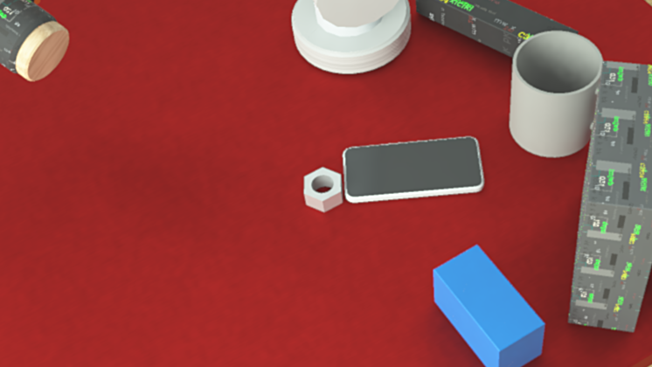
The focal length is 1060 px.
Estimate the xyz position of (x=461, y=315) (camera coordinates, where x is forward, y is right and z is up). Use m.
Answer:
(0.987, 0.127, -0.122)

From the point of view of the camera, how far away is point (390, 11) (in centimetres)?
124.4

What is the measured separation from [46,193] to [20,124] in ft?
0.377

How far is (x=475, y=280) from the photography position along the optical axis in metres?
0.986

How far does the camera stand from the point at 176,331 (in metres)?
1.056

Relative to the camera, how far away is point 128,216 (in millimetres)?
1148

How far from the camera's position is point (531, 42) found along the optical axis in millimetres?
1111

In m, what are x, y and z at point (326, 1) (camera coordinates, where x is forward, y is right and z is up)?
(1.145, 0.000, 0.197)

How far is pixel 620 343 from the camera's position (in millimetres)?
998

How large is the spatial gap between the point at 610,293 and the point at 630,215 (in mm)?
124

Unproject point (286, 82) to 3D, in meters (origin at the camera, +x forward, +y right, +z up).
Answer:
(1.241, -0.047, 0.118)

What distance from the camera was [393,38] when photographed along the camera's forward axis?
4.004ft

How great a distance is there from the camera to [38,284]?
1.107 meters

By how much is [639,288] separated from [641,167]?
12.9 cm

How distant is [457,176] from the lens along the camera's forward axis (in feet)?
3.686
